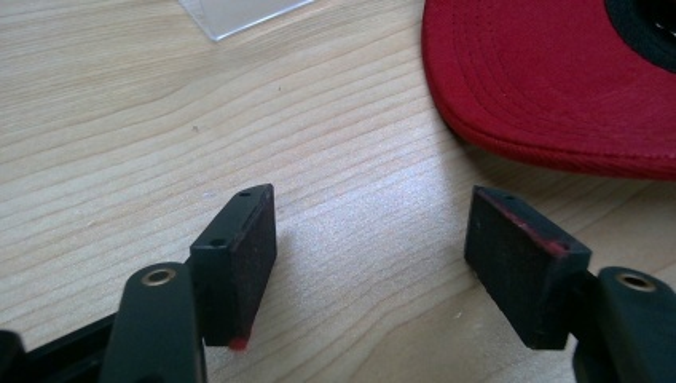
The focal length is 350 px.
Q: Looking at this photo, what's the depth of the spot at pixel (x=504, y=166) in centimeters?
A: 16.6
